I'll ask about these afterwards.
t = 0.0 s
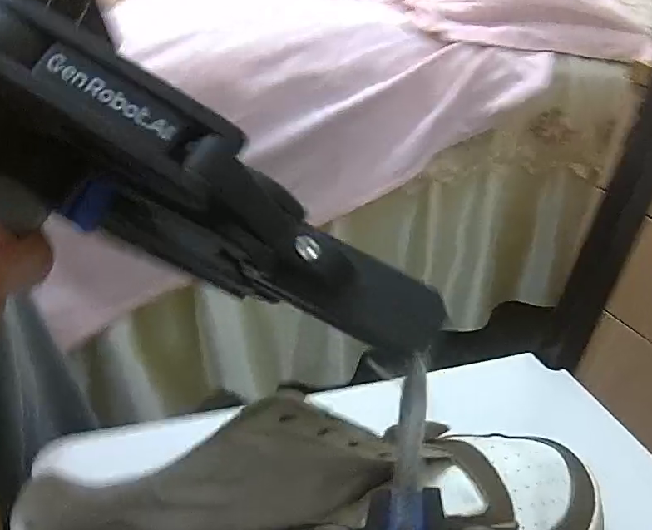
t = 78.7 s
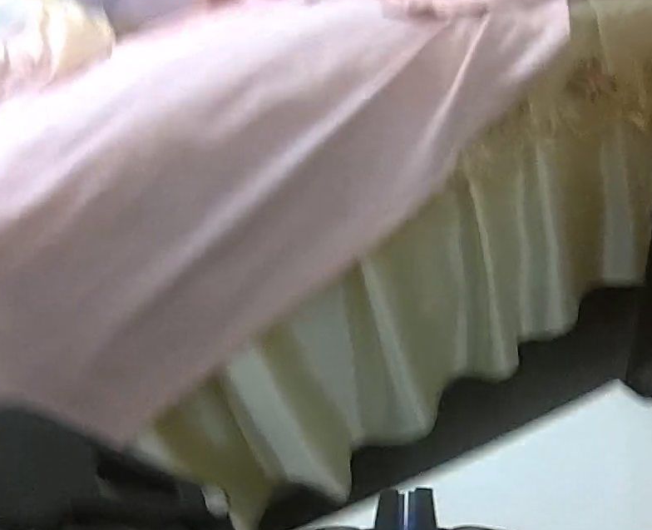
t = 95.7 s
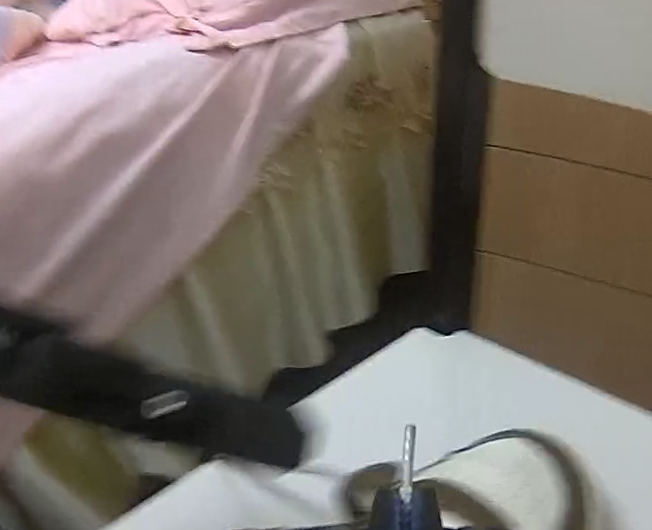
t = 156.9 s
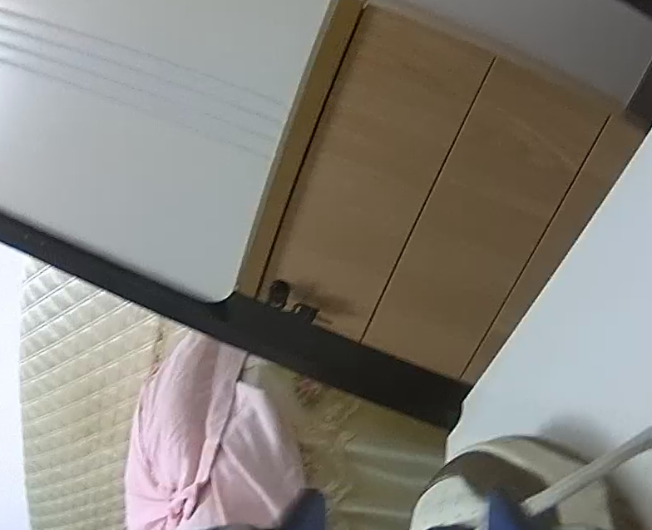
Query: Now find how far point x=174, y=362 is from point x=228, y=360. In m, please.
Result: 0.085 m
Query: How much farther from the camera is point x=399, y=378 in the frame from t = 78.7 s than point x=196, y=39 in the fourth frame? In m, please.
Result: 0.277 m
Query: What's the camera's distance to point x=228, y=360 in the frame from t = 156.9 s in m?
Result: 0.918 m
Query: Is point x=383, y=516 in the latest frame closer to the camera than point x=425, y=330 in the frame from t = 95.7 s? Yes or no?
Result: no
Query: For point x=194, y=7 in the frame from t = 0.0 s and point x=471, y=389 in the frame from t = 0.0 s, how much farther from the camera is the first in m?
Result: 0.182 m
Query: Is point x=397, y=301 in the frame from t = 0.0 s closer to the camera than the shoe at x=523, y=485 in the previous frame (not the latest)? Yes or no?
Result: yes
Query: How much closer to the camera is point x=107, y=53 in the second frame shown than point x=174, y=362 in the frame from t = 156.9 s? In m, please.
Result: 0.169 m
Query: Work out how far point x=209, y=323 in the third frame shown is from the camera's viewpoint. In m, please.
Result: 0.652 m
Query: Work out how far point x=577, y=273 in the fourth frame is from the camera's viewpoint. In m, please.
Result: 0.329 m
